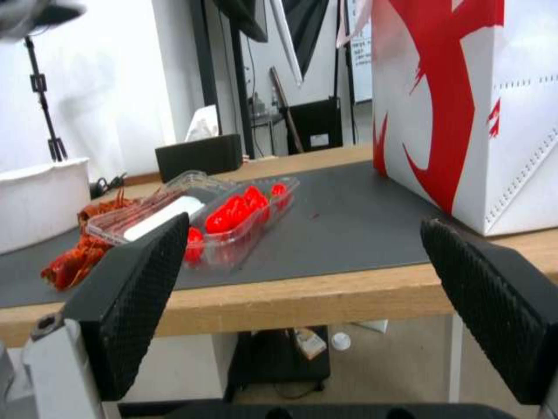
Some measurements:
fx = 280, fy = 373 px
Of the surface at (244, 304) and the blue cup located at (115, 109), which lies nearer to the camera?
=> no blue cup visible
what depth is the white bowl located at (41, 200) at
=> approximately 465 millimetres
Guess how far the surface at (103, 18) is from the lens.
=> approximately 842 millimetres
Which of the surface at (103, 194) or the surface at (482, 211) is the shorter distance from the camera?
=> the surface at (482, 211)
